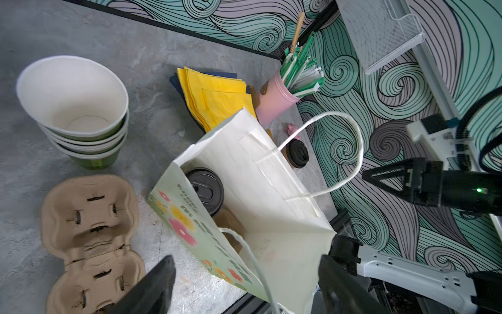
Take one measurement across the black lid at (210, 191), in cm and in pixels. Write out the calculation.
Physical size ≈ 7.7 cm
Endpoints: (197, 167), (220, 207)
Size in pixels = sqrt((220 - 197)^2 + (207 - 167)^2) = 46 px
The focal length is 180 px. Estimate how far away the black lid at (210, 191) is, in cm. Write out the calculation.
Distance from the camera = focal length * physical size / size in pixels = 180 * 7.7 / 46 = 30.1 cm
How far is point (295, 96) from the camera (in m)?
0.517
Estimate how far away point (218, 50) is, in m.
0.617
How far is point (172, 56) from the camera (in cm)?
50.1
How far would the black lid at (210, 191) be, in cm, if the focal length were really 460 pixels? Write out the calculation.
Distance from the camera = focal length * physical size / size in pixels = 460 * 7.7 / 46 = 77.0 cm
